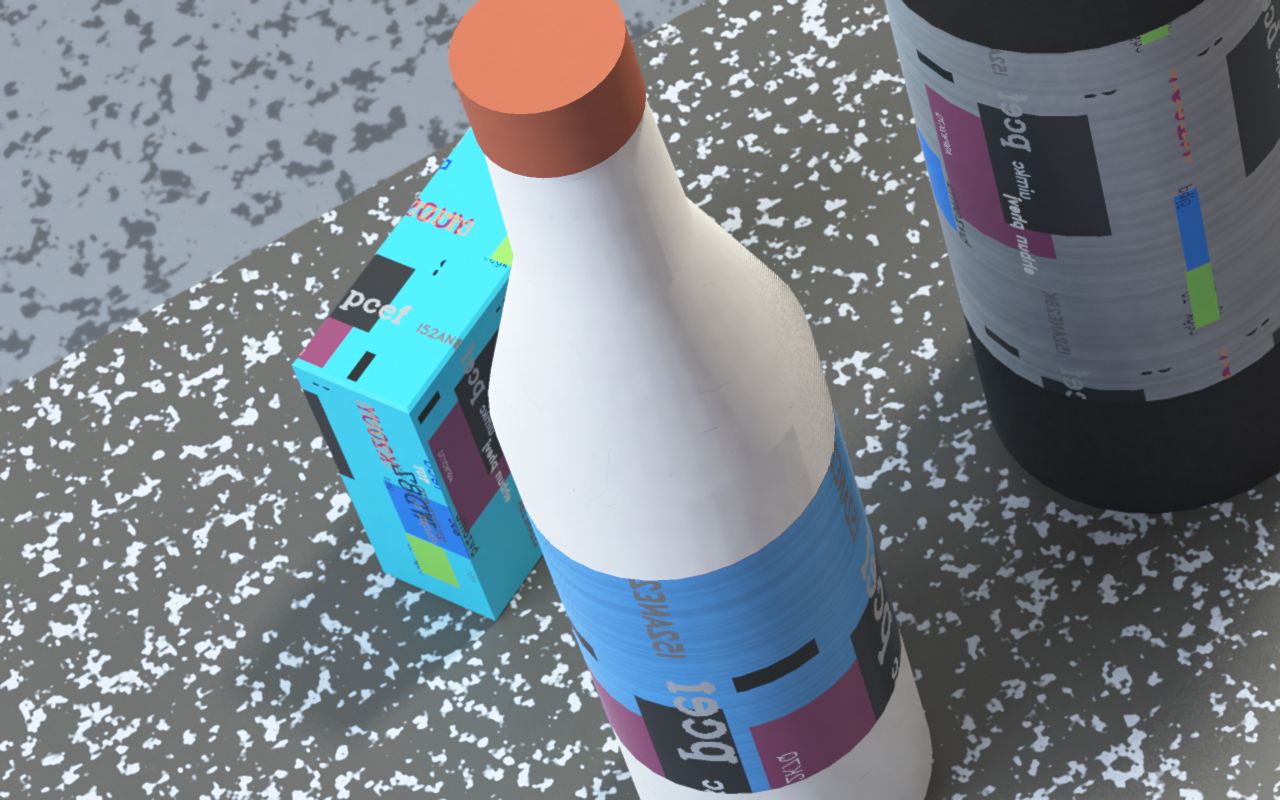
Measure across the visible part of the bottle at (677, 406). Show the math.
Physical size ≈ 5.9 cm
Opposite edges: (506, 458), (820, 363)
Size in pixels = √((820 - 506)² + (458 - 363)²) = 328 px
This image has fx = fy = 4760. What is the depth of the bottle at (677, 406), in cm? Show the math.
Depth = focal length · physical size / size in pixels = 4760 · 5.9 / 328 = 85.6 cm
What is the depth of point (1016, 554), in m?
0.988
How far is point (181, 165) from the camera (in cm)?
232.6
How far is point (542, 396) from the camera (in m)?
0.837
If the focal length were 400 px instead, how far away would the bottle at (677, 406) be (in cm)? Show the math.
Depth = focal length · physical size / size in pixels = 400 · 5.9 / 328 = 7.2 cm
